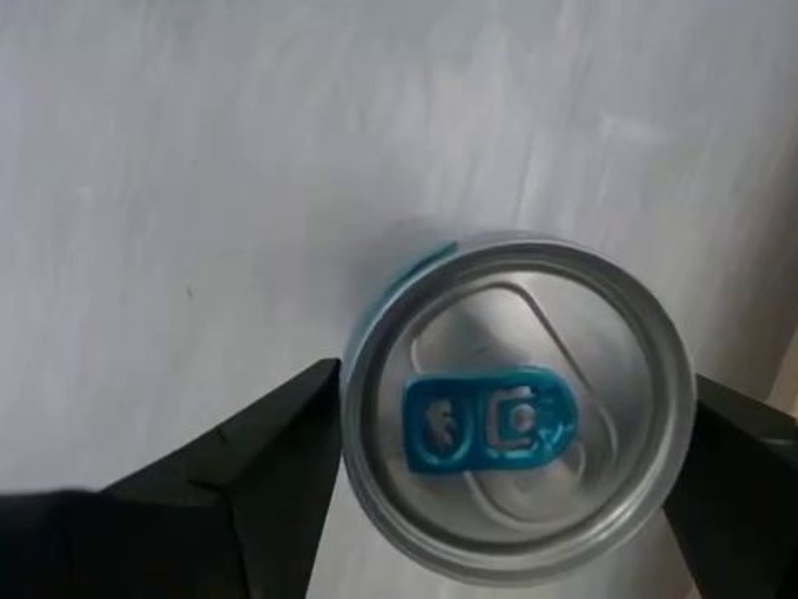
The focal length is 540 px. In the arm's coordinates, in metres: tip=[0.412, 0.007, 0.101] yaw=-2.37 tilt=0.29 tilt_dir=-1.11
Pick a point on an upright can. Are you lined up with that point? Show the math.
Upright can: at (514, 413)
Spot straight below the gripper: (486, 390)
Gap right in the image ≈ -0.001 m
Gap up in the image ≈ 0.004 m
Image right, in the arm's axes = (cos(yaw), sin(yaw)) = (cos(-2.37), sin(-2.37)) = (-0.717, -0.697)
Image up, in the arm's axes = (-sin(yaw), cos(yaw)) = (0.697, -0.717)
Move = gap right * image right + gap up * image up = -0.001 * (-0.717, -0.697) + 0.004 * (0.697, -0.717) = (0.004, -0.002) m
Target = tip + move = (0.412, 0.007) + (0.004, -0.002) = (0.416, 0.005) m
Length of the move = sqrt(0.004^2 + (-0.002)^2) = 0.004 m
Lined up (within 0.02 m)? 0.004 < 0.02, so yes
